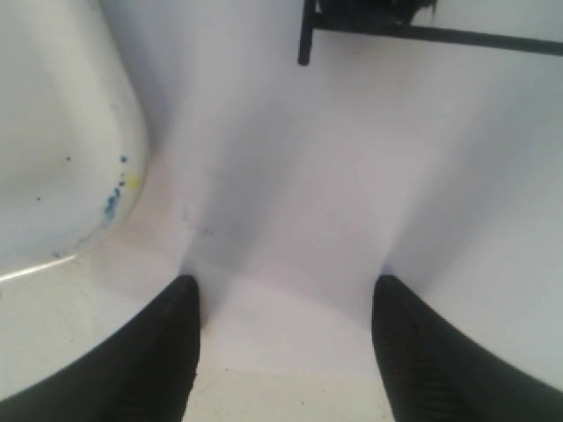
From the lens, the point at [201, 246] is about 11.9 centimeters away.
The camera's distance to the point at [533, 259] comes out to 11.8 centimeters.
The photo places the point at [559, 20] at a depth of 10.0 centimeters.
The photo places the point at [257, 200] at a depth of 11.5 centimeters.
